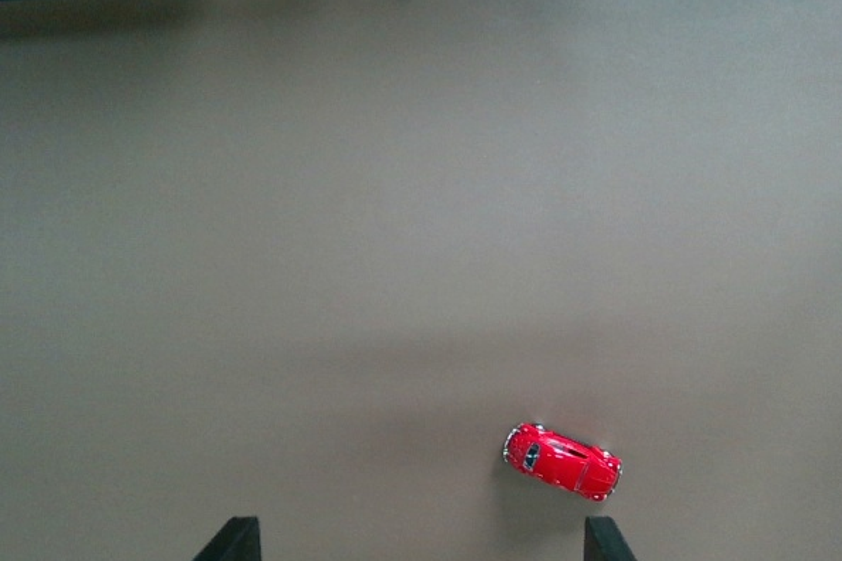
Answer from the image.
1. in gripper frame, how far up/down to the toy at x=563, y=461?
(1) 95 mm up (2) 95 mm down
2
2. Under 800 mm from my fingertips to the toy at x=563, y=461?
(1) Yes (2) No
1
